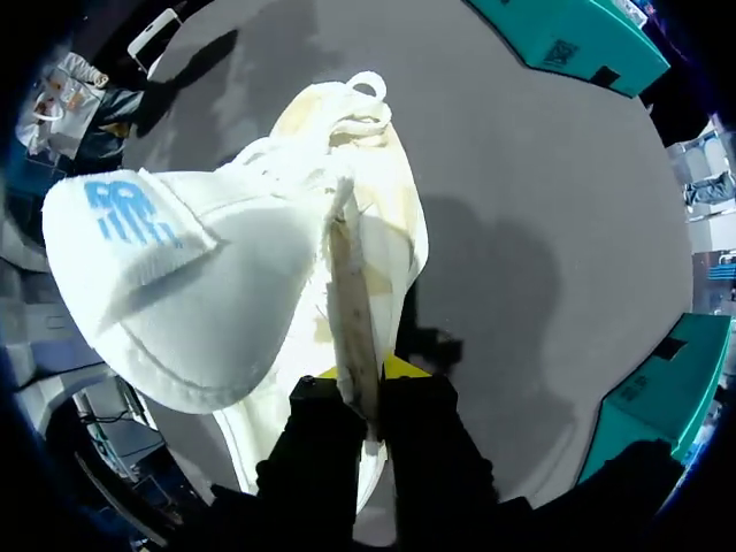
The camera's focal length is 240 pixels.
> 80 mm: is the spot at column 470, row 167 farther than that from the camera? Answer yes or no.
Yes
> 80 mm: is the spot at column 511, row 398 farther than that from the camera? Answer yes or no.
Yes
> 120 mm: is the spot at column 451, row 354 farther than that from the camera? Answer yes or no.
Yes
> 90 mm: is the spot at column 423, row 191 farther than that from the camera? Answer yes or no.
Yes
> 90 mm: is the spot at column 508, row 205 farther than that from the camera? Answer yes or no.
Yes
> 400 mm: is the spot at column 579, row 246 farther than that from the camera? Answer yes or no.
No
